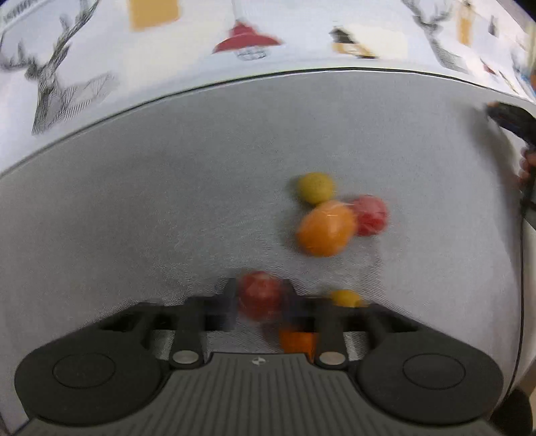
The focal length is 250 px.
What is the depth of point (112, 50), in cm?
20.4
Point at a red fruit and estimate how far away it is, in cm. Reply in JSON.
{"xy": [261, 295], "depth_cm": 13.1}
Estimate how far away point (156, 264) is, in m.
0.164
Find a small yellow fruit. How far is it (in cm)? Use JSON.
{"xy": [345, 298], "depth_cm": 15.3}
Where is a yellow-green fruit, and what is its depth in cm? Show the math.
Pixel: (315, 187)
Endpoints: (297, 194), (333, 182)
Span in the image = √((333 − 297)² + (194 − 182)²) = 38 px
Actual span ≈ 2.8 cm
Depth = focal length × actual span / span in the image = 250 × 2.8 / 38 = 18.4 cm
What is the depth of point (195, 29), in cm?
22.2
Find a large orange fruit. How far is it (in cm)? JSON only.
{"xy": [325, 228], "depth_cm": 15.7}
